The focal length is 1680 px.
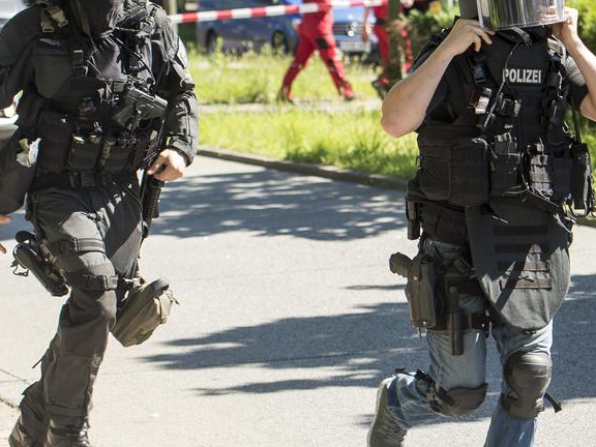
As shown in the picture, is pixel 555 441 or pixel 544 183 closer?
pixel 544 183

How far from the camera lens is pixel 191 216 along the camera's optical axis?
484 inches

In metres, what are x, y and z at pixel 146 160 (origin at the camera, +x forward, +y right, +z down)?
(5.42, -0.49, -0.20)

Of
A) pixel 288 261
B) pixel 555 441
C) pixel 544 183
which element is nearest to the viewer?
pixel 544 183

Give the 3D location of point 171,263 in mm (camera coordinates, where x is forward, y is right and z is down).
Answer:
(10305, -777, 244)

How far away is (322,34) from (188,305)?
11.1m

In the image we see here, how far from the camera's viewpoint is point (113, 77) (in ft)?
17.4

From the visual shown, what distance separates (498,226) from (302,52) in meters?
15.2

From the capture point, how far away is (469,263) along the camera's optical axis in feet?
15.6

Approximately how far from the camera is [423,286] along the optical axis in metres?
4.71

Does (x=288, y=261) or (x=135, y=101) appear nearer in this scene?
(x=135, y=101)

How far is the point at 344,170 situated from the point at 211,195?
4.28ft

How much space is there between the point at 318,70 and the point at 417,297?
18.1 metres

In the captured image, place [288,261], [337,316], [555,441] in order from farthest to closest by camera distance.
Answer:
[288,261], [337,316], [555,441]

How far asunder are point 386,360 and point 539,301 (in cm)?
283

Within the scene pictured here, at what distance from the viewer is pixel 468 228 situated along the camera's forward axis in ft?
15.6

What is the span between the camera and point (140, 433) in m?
6.46

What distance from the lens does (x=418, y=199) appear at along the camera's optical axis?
490cm

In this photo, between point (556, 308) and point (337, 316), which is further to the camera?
point (337, 316)

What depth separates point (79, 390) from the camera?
5.40 meters

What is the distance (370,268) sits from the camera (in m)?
9.90

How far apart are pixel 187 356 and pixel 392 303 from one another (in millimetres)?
1448

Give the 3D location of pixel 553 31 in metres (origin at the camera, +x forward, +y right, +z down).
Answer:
(4.71, 0.72, -0.54)
